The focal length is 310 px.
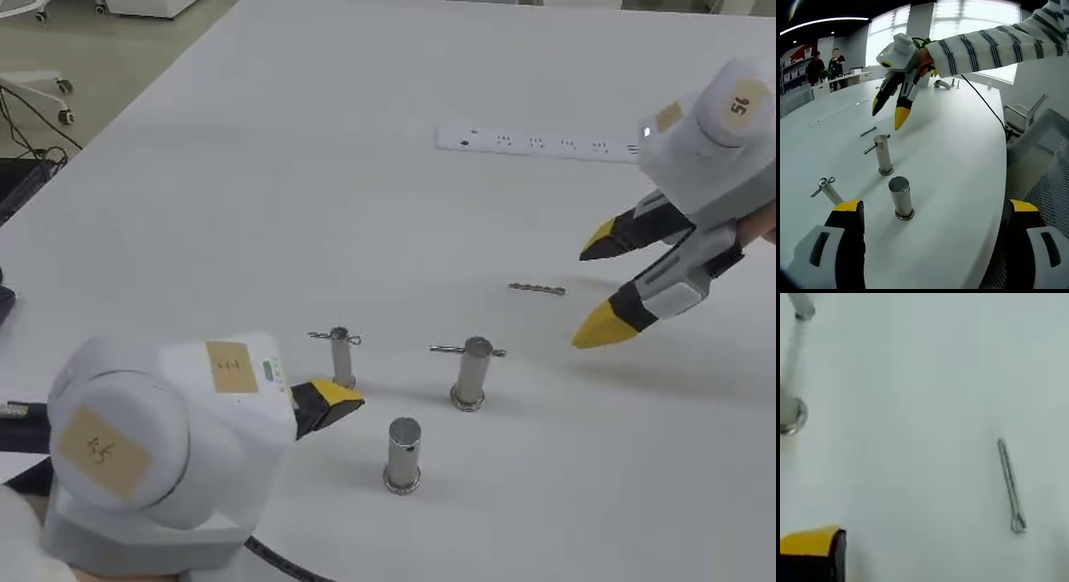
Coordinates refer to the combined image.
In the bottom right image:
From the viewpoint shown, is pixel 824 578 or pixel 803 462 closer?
pixel 824 578

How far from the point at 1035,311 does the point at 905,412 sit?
12.8 centimetres

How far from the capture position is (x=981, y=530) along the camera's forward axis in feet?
0.490

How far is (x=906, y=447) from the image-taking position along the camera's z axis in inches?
6.78

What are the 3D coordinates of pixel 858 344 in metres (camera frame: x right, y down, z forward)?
(-0.048, -0.065, 0.207)

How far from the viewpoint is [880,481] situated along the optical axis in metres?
0.165

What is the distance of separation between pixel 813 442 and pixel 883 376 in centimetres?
6.1

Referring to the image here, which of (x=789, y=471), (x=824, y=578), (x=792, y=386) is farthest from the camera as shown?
(x=792, y=386)

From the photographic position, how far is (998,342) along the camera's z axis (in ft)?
0.648

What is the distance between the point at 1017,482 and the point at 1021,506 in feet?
0.042

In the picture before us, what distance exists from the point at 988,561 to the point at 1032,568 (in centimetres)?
2.3

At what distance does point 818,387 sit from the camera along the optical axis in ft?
0.640

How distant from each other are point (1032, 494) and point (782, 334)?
0.715ft

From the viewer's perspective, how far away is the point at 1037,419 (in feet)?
0.562

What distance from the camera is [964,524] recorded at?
0.152 m

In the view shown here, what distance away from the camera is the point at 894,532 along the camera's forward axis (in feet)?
0.503

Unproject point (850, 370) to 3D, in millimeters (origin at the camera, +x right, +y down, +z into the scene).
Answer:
(-51, -44, 199)

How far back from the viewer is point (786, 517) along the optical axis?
0.525 ft

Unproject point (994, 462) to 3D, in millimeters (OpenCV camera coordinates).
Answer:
(38, 14, 164)

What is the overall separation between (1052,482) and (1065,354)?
0.304 feet

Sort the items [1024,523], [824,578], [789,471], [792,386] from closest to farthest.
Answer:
[824,578] → [1024,523] → [789,471] → [792,386]

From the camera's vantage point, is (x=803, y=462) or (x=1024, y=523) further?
(x=803, y=462)

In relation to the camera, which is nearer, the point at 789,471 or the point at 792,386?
the point at 789,471
